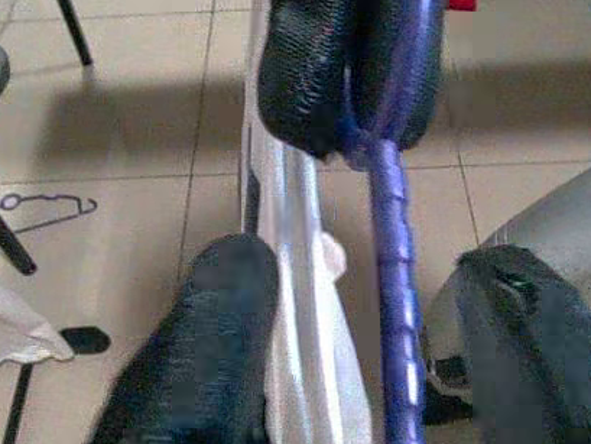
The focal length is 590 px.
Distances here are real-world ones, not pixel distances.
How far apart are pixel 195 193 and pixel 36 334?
0.383m

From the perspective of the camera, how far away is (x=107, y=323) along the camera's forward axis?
3.364 feet

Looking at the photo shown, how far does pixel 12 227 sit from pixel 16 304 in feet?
0.988

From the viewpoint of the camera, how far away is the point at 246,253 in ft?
0.292

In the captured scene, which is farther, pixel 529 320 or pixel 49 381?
pixel 49 381

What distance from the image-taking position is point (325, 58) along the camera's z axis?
0.344 feet

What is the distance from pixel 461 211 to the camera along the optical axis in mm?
1118

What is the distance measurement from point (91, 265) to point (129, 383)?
3.567ft

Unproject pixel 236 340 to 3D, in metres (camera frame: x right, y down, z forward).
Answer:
(-0.007, 0.014, 0.070)

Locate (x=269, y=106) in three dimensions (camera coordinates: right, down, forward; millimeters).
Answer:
(-5, -21, 107)

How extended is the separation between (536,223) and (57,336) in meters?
0.808

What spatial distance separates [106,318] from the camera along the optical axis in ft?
3.376

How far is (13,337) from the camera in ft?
3.096

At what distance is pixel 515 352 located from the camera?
0.231 feet

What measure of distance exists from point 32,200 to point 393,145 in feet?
4.003

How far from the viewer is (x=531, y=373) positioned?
0.066 meters

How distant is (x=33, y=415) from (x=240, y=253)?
1008 mm

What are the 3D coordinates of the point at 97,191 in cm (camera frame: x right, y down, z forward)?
(-39.7, -6.0, 118.5)

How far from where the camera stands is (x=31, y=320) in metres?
0.936
